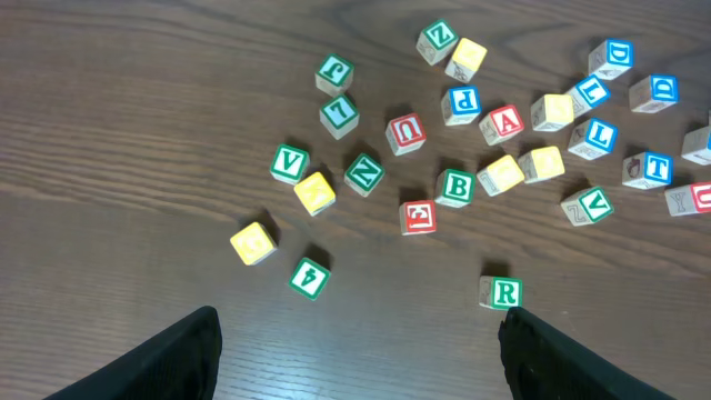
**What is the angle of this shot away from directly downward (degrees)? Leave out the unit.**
10

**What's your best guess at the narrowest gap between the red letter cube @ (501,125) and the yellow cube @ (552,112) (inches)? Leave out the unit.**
1.0

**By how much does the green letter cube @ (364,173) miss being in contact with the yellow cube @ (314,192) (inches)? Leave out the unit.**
0.7

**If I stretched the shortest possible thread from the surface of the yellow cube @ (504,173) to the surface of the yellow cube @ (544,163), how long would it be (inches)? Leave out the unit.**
0.6

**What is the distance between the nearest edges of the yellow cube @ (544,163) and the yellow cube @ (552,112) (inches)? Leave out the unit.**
1.0

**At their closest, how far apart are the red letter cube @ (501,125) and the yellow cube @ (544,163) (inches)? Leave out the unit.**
0.9

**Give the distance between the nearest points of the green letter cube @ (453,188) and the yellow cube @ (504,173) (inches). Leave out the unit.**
0.6

